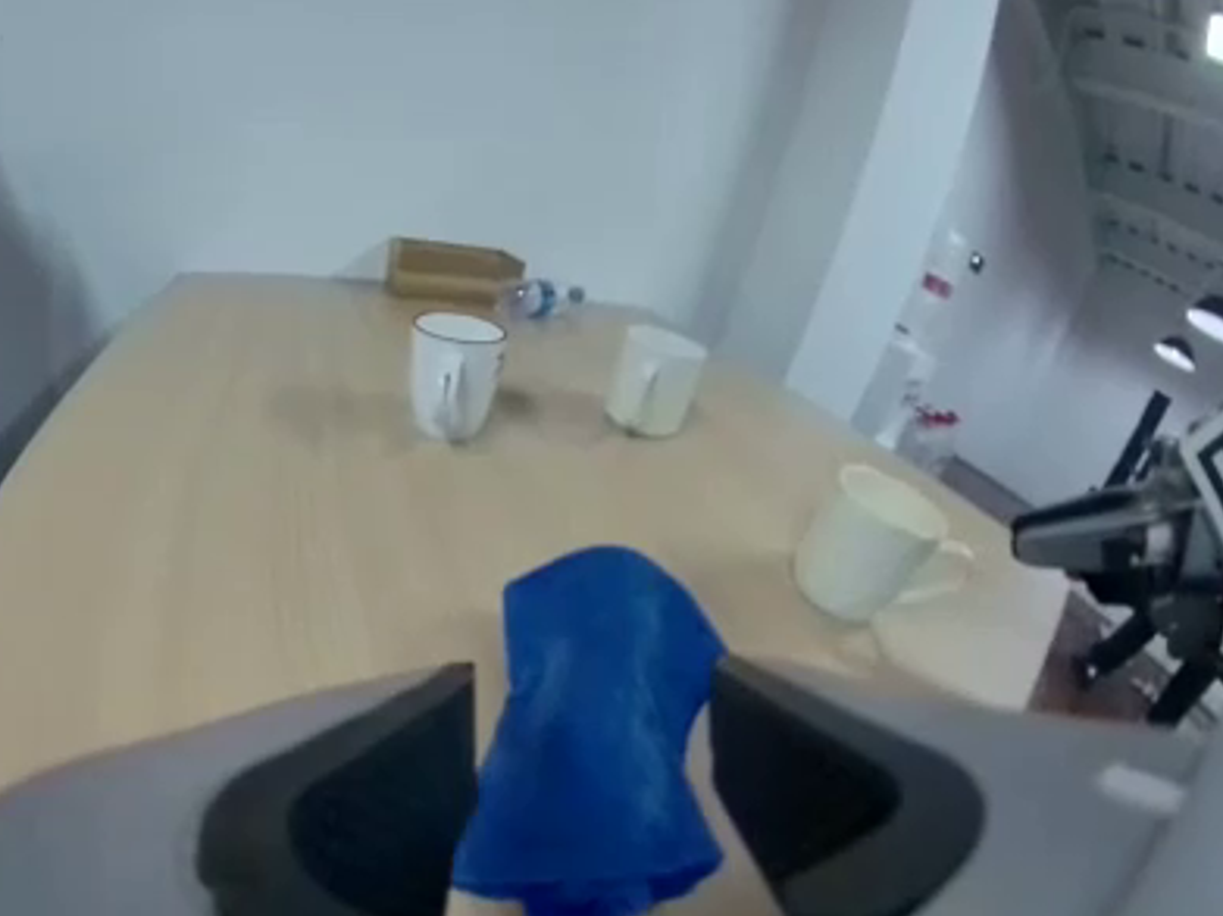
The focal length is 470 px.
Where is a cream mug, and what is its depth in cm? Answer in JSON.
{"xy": [655, 382], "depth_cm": 45.6}
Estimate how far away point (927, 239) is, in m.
1.143
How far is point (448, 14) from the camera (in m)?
0.628
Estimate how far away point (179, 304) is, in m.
0.524
